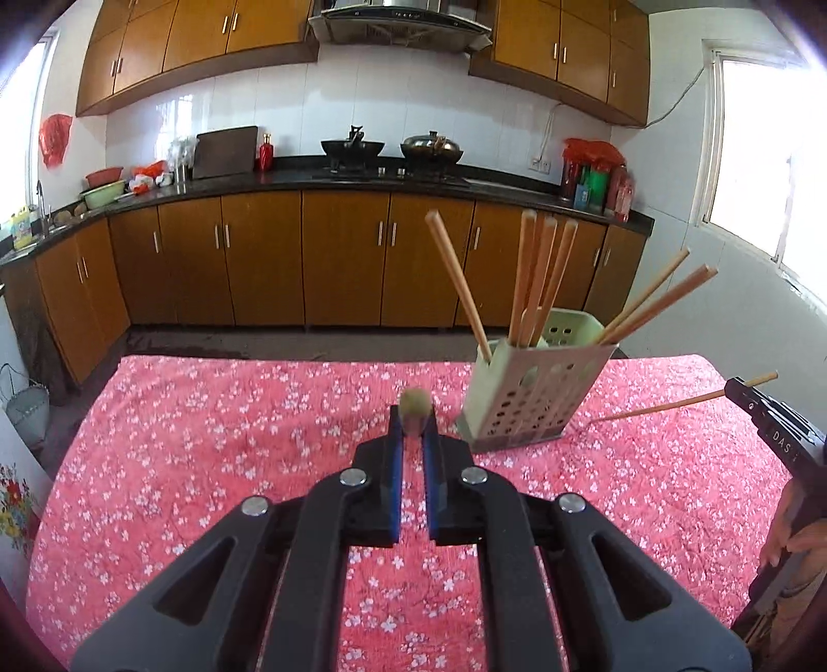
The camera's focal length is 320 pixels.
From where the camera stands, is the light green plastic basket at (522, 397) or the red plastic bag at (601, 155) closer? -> light green plastic basket
